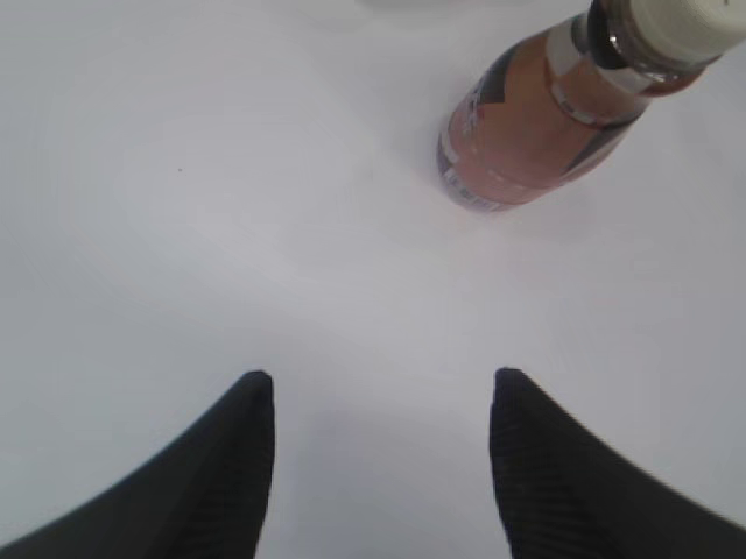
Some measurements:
How far is it, along the gripper's heading, from the fingertips to the bottle @ (553, 107), in cm?
8.9 cm
in my own camera frame should I move up or down so I'm pointing straight at the bottle @ (553, 107)
up
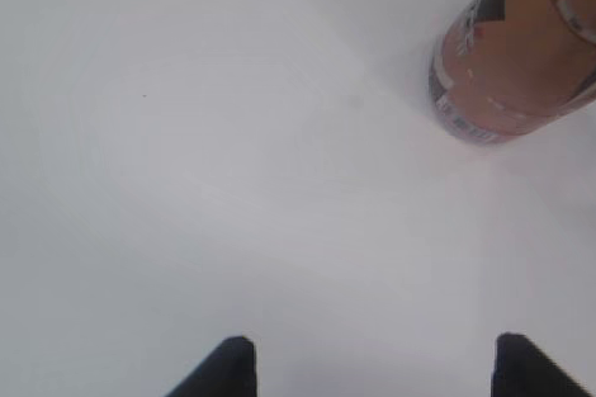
How far is it, along the gripper's heading, from the fingertips to the bottle @ (554, 31), in cm?
8.9 cm
in my own camera frame should I move up or down so I'm pointing straight at the bottle @ (554, 31)
up
